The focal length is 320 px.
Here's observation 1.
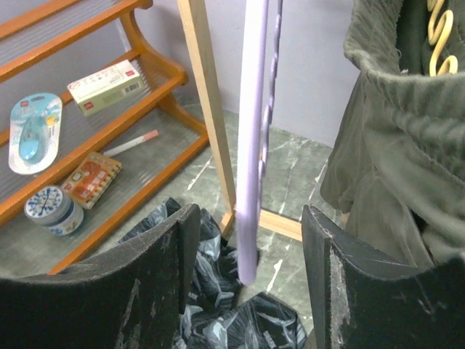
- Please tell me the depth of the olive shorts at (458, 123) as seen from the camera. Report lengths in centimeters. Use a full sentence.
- Along the camera's viewing axis, the olive shorts at (458, 123) are 10.2 cm out.
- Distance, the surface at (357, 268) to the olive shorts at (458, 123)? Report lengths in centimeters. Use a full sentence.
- From the surface at (357, 268) to the olive shorts at (458, 123) it is 7.0 cm.
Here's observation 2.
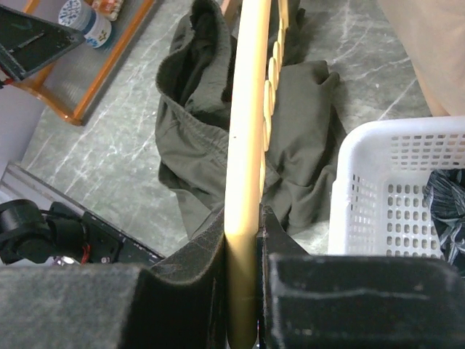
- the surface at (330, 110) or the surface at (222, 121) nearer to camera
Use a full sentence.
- Comparing the surface at (330, 110) with the surface at (222, 121), the nearer to the camera is the surface at (330, 110).
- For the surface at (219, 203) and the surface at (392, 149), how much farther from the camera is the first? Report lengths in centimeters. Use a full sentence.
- The front-to-back separation from the surface at (392, 149) back to the surface at (219, 203) is 10.8 cm.
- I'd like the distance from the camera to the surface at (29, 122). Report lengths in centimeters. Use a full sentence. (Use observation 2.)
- The camera sees the surface at (29, 122) at a depth of 74.5 cm.
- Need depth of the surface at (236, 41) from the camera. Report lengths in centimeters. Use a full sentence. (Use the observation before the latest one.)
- In camera coordinates, the surface at (236, 41) has a depth of 57.9 cm.
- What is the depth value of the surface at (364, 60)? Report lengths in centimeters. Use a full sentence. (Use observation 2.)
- The surface at (364, 60) sits 42.0 cm from the camera.
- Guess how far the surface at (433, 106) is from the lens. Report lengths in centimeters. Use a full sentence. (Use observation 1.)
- The depth of the surface at (433, 106) is 10.6 cm.
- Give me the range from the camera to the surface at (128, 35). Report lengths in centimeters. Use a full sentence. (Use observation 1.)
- Judging by eye, the surface at (128, 35) is 59.5 cm from the camera.
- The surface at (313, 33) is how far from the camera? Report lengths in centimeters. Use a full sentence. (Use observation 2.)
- The distance between the camera and the surface at (313, 33) comes out to 46.4 cm.
